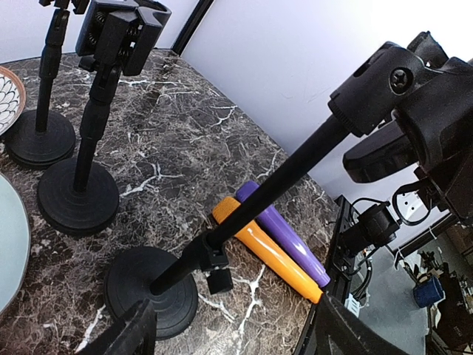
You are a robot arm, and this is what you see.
Operator: If I rotate the picture 270 degrees clockwise, is the gripper below or above the purple microphone near (270, 220)? Answer in JSON.
Robot: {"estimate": "below"}
Operator: If this photo were printed mirror-reversed across a two-page spread, which page would the clip stand near (40, 140) be on, left or right? Answer in JSON.
Robot: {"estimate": "right"}
